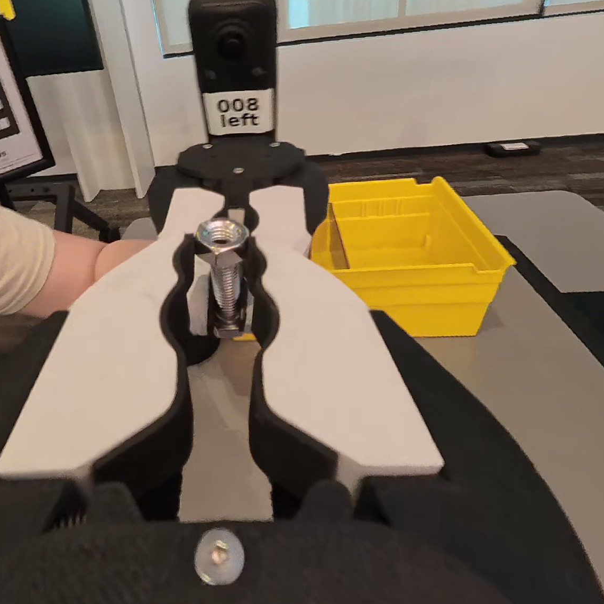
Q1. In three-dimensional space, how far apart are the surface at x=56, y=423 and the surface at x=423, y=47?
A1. 304.1 cm

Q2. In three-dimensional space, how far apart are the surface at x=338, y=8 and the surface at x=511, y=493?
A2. 299.3 cm

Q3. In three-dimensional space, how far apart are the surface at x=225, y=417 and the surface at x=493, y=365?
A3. 27.2 cm

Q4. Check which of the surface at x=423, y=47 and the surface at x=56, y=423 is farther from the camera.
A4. The surface at x=423, y=47

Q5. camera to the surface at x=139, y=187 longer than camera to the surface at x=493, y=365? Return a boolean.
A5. True

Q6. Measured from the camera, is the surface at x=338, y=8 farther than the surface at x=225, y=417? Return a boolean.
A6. True

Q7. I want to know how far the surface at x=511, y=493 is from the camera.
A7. 7.0 cm

